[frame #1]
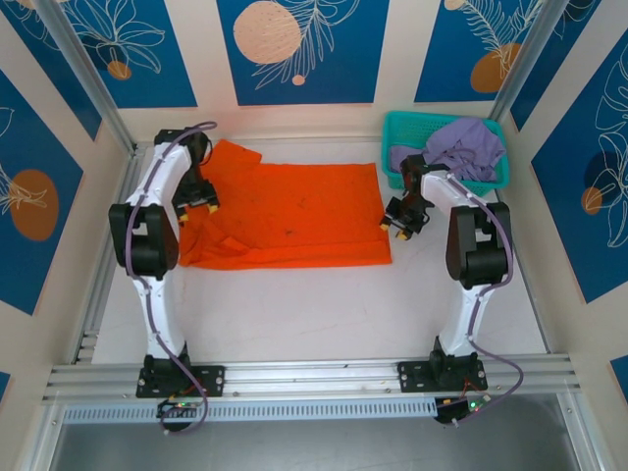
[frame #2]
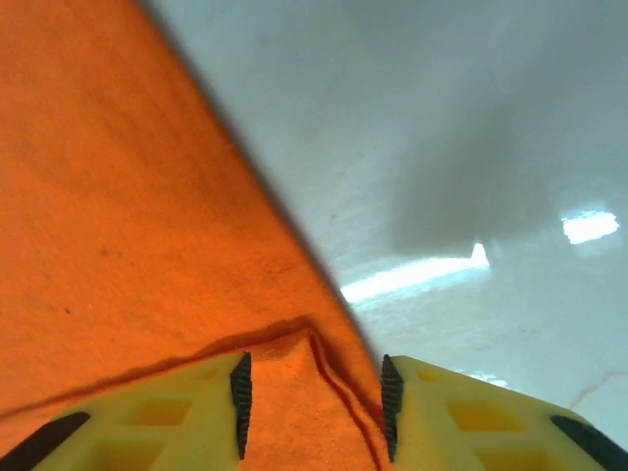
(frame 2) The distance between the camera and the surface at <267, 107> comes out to 9 cm.
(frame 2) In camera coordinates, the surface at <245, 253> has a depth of 12 cm.
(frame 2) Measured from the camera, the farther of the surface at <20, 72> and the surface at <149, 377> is the surface at <149, 377>.
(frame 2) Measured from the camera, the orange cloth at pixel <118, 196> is 12 cm away.
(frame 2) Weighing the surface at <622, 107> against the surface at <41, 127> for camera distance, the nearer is the surface at <622, 107>.
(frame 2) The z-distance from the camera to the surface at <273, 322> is 13 cm.
